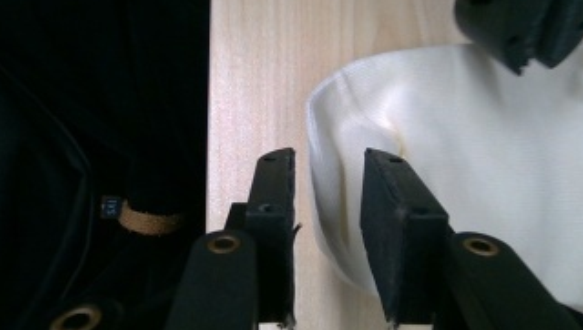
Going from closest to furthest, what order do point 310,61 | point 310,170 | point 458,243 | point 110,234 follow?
point 458,243 < point 310,170 < point 310,61 < point 110,234

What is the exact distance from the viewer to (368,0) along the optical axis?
0.15 meters

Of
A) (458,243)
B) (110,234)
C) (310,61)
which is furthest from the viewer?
(110,234)

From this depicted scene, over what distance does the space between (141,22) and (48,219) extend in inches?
5.15

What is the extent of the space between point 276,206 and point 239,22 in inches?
4.48

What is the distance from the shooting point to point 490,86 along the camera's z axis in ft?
0.46

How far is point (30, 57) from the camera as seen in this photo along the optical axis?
0.23 metres

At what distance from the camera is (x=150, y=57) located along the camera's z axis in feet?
0.81

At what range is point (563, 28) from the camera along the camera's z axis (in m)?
0.09

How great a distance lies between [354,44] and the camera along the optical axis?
0.15 meters

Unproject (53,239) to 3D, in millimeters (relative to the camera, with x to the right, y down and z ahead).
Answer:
(-132, 42, 220)

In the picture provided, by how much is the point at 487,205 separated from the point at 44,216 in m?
0.22

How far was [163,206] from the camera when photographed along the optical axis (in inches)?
9.47

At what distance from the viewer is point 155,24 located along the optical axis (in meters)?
0.25

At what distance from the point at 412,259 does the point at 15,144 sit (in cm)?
21.6

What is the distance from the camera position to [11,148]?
203 millimetres

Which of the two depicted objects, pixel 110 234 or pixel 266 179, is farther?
pixel 110 234

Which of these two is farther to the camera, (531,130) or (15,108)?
(15,108)

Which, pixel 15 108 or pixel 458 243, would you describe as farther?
pixel 15 108

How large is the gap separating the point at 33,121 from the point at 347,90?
0.18 metres

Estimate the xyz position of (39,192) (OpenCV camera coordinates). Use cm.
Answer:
(-13.7, 1.5, 21.4)

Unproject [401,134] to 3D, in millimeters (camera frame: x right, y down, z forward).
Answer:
(39, -11, 139)

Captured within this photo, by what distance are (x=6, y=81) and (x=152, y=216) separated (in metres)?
0.11
